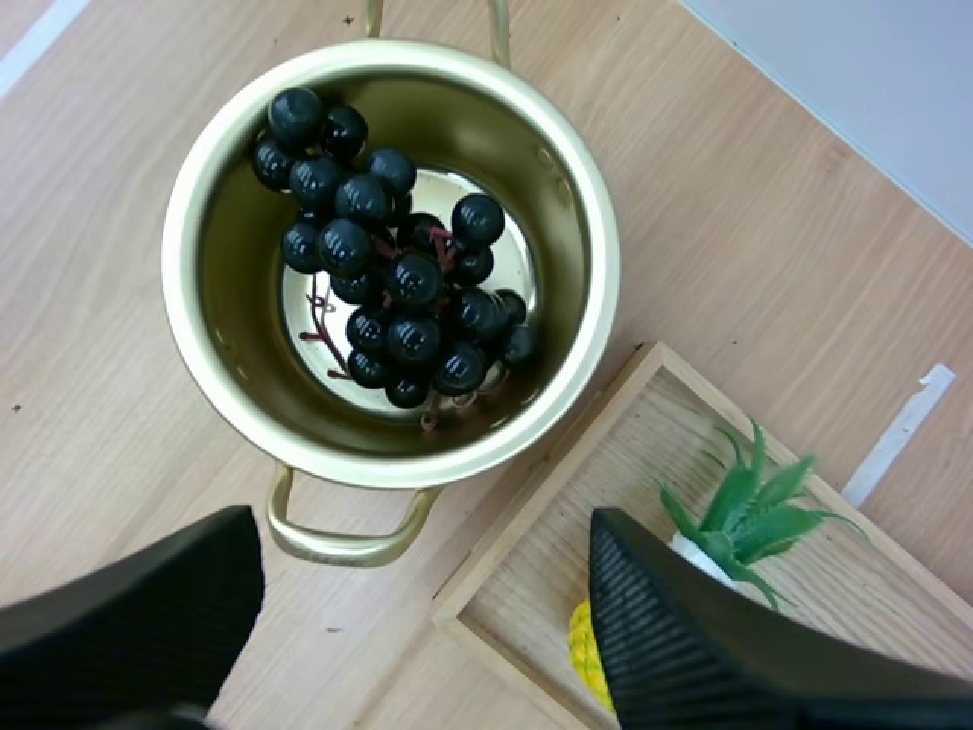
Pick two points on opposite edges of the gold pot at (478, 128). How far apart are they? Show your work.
Real span ≈ 16.3 cm
Edge pixels: (197, 382), (601, 178)
Span in pixels = sqrt((601 - 197)^2 + (382 - 178)^2) = 453 px
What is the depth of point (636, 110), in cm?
29.6
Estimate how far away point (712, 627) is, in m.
0.07
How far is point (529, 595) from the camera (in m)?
0.27
